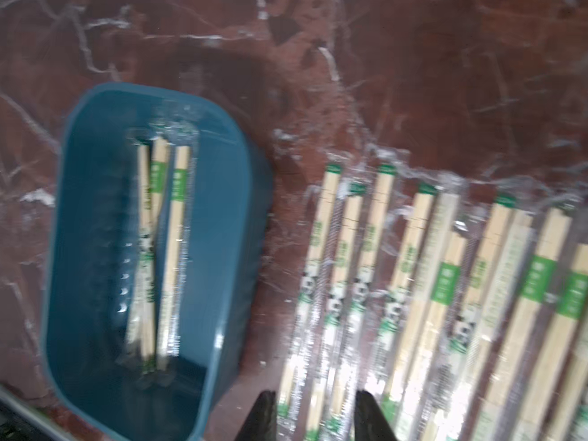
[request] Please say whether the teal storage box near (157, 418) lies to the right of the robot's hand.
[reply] no
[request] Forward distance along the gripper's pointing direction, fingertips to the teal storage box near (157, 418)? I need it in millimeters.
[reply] About 94 mm along the axis.
